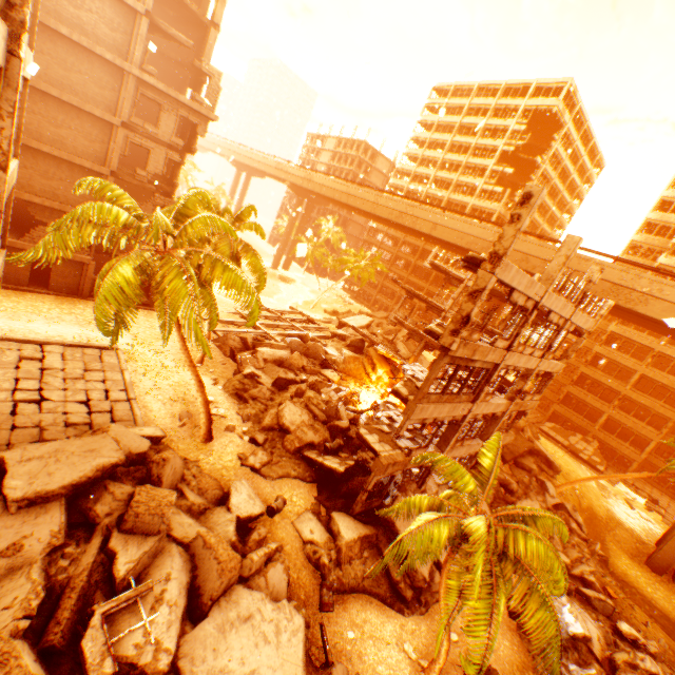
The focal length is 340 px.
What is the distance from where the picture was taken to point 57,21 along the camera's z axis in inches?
717

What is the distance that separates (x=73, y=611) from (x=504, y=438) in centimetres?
2319

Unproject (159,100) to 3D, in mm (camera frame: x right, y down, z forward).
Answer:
(-11601, -15456, 22031)

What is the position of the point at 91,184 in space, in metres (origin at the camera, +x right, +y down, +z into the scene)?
(-9.30, -5.79, 12.74)

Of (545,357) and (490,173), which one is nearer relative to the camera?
(545,357)

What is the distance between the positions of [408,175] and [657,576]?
68.5 metres

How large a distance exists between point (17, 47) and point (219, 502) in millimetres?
14279

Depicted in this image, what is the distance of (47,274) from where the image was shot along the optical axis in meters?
25.7

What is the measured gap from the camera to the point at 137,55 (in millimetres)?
20344

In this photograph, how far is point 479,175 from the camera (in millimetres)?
59625

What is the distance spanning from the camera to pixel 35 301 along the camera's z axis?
72.8ft

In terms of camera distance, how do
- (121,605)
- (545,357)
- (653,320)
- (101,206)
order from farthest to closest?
(653,320) → (545,357) → (101,206) → (121,605)

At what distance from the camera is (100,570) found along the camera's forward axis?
8672mm

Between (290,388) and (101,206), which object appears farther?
(290,388)

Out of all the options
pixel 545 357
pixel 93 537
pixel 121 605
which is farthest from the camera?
pixel 545 357

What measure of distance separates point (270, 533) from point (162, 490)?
523 cm

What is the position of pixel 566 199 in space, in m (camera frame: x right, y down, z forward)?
(41.55, -24.93, 61.12)

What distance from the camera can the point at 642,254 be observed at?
50000 millimetres

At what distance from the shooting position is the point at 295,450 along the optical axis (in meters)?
17.9

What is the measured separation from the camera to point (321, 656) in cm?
1109

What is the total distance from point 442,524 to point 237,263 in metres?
19.6

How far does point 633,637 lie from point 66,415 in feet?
88.7

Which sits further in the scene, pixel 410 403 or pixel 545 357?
pixel 545 357
